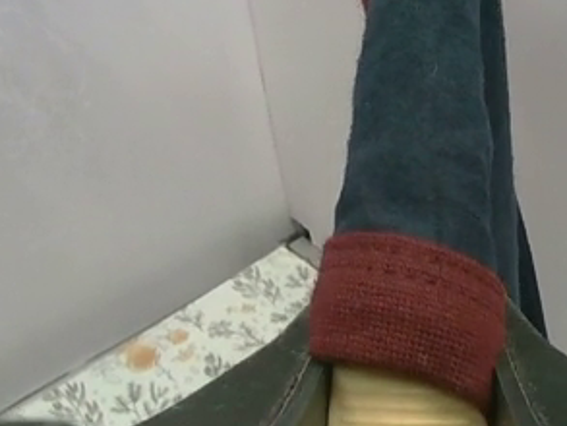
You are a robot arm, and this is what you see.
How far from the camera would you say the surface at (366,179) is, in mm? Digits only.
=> 107
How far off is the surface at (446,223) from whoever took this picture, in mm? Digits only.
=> 102
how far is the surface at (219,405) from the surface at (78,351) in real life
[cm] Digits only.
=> 74.7
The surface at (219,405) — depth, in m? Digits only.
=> 0.087
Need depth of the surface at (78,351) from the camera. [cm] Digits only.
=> 79.9
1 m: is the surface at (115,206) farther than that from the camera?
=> No.
